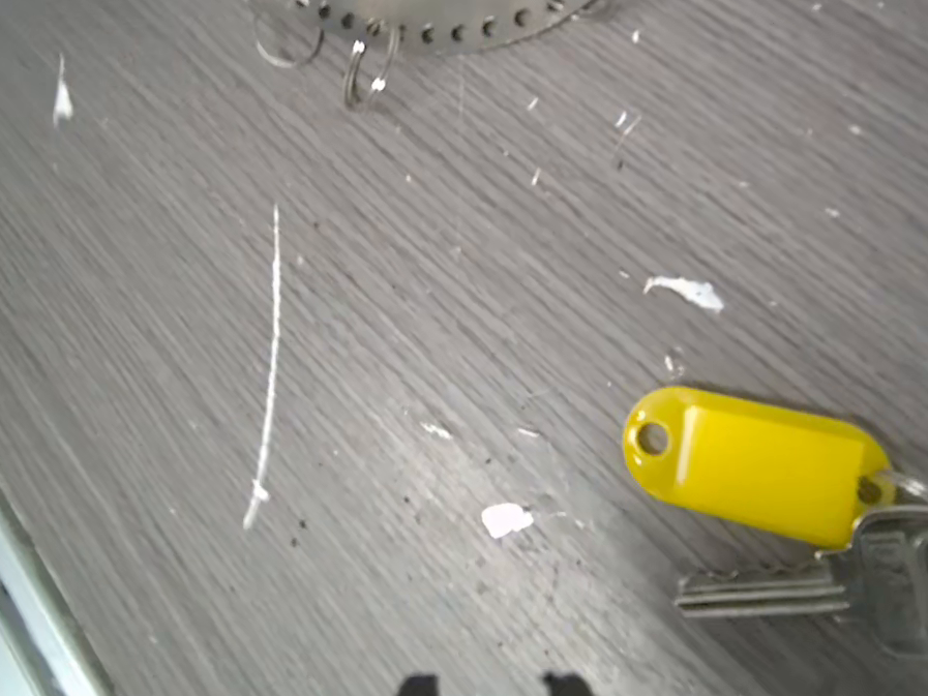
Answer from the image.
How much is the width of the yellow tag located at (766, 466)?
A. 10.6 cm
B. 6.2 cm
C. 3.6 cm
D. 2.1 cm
D
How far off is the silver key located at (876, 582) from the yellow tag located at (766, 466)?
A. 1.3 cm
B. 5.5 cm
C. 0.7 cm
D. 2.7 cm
D
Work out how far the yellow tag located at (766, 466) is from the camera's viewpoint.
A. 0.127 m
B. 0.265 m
A
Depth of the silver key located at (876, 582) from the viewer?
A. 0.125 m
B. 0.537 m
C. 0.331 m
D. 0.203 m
A
